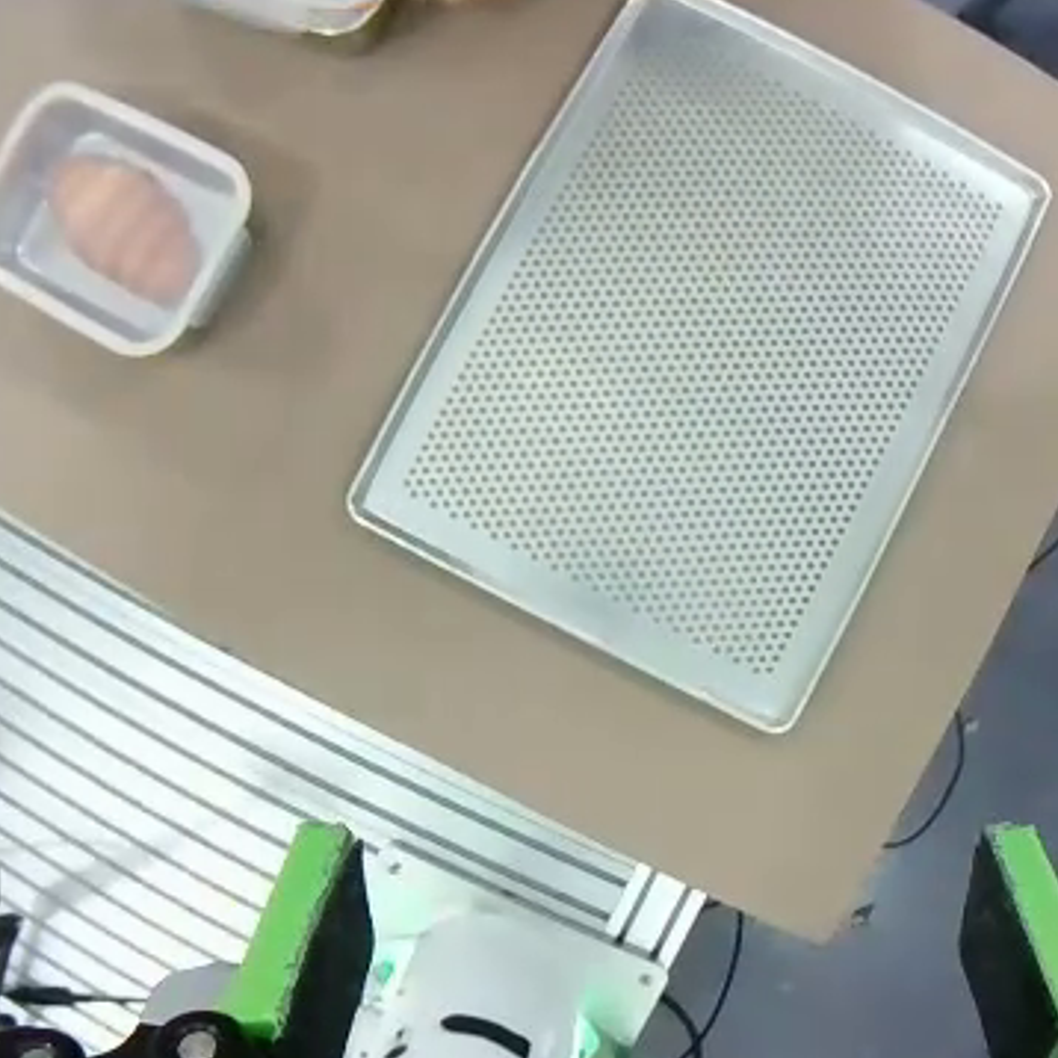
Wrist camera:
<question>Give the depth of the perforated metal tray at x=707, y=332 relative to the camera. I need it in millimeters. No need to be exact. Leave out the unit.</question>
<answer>651</answer>
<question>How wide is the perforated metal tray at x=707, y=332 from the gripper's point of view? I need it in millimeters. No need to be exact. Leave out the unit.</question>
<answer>307</answer>
